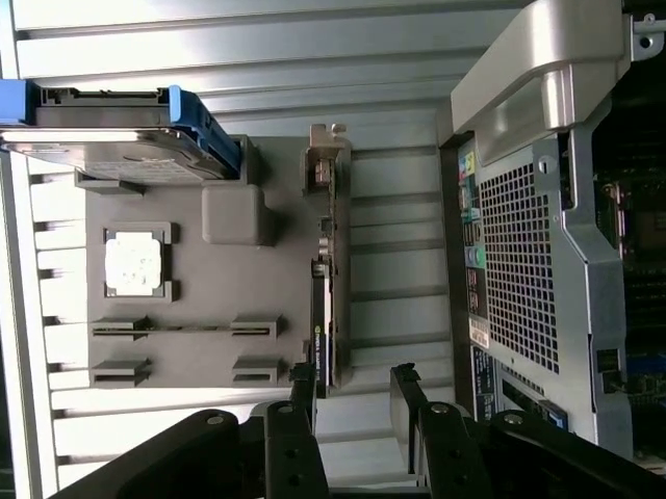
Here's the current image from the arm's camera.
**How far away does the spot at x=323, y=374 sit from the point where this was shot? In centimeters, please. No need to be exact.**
27

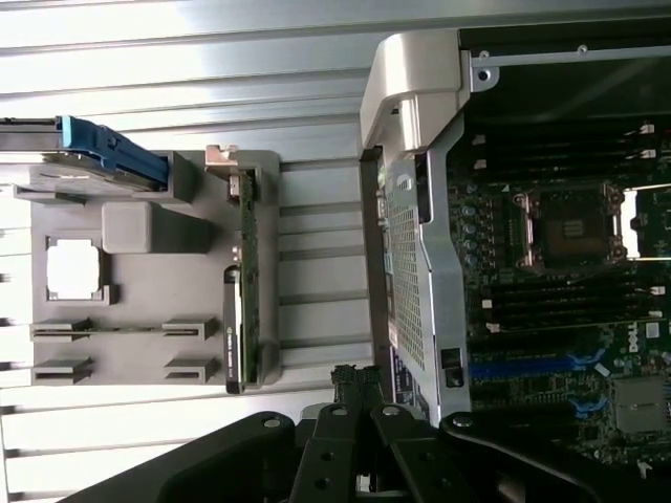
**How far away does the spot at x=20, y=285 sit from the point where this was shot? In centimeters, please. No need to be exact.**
37

